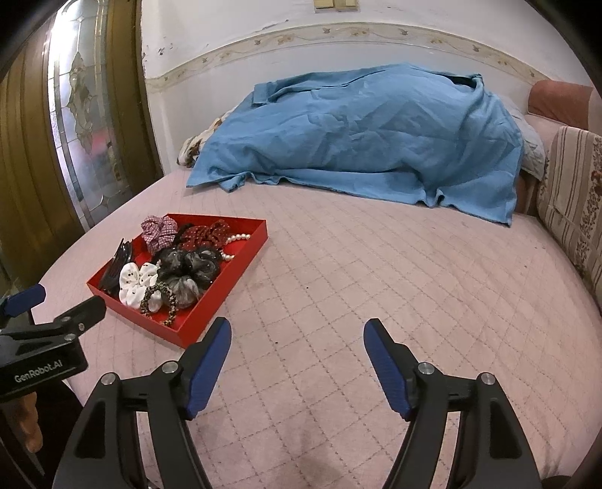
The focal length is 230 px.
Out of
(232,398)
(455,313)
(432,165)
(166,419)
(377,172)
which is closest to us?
(166,419)

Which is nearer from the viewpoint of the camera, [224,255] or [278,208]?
[224,255]

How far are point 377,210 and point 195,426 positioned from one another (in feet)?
1.54

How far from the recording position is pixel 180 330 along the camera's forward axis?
7.94 inches

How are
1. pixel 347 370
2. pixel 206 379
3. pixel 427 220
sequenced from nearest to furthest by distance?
pixel 206 379 < pixel 347 370 < pixel 427 220

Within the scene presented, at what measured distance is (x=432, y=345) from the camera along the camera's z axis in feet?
0.68

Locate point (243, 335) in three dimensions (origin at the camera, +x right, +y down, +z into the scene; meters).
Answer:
(-0.058, 0.082, 0.238)

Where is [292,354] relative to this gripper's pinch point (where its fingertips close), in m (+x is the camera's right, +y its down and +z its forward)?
(-0.006, 0.059, 0.088)

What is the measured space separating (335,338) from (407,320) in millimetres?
89

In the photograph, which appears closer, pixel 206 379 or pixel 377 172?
pixel 206 379

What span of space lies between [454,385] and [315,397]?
0.477 feet

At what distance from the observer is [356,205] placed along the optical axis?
473 millimetres

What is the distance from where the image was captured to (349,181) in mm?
544

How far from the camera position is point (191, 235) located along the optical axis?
1.197 ft

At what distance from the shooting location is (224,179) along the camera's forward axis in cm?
61.8

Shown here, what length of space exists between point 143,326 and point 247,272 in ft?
0.54

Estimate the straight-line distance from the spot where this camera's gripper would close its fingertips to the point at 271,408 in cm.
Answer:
10.4

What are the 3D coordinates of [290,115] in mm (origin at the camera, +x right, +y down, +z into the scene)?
(-20, -434, 601)

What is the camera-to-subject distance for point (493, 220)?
39.6 cm

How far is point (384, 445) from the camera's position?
0.13 m

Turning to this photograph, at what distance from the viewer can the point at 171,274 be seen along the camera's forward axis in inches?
10.33

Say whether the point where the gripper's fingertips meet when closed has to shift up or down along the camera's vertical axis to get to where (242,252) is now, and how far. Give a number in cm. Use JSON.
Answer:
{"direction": "up", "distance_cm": 4.6}

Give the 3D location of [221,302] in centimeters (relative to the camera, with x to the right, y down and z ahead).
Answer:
(-9.5, 5.4, 27.4)

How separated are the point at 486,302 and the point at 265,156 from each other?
61.2 centimetres

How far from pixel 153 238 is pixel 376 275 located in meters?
0.37

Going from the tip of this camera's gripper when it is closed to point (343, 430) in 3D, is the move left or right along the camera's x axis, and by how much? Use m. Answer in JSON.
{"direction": "right", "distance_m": 0.037}

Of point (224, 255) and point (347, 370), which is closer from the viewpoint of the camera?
point (347, 370)
